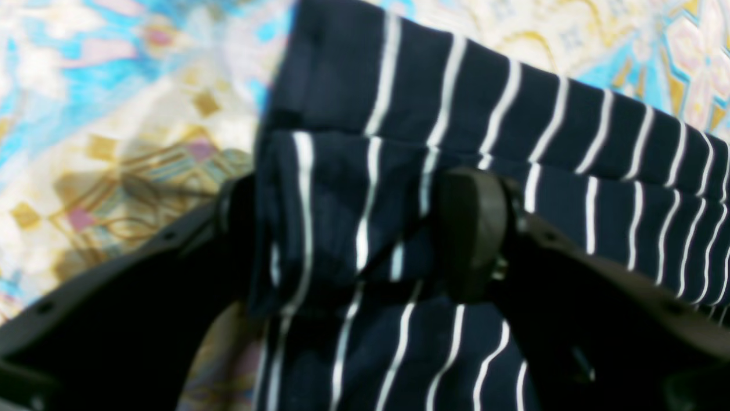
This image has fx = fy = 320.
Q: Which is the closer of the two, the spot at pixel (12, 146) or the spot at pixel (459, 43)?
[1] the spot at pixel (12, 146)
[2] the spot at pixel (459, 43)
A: 1
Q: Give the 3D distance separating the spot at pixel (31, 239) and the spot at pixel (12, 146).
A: 0.03 m
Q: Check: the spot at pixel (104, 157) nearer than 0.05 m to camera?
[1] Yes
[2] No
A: 2
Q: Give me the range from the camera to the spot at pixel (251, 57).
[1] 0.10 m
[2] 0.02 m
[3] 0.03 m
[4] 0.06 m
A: 1
